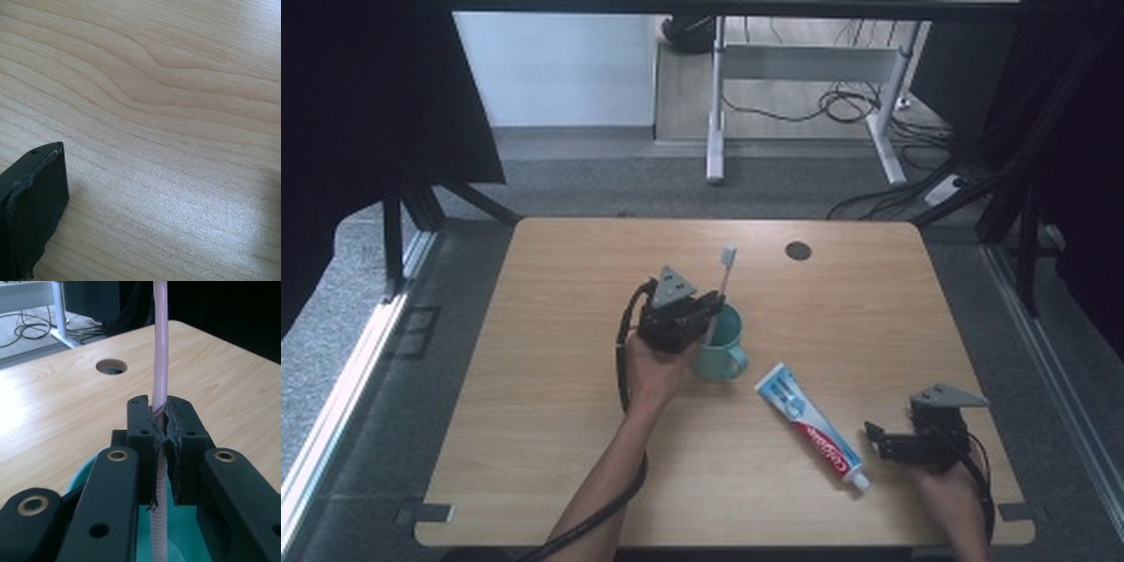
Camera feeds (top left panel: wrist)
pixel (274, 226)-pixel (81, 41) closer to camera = Pixel (274, 226).
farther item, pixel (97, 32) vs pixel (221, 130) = Pixel (97, 32).
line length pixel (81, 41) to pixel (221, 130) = 8.9cm.
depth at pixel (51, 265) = 9.4cm.
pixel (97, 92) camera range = 12.8cm.
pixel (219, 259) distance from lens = 9.1cm.
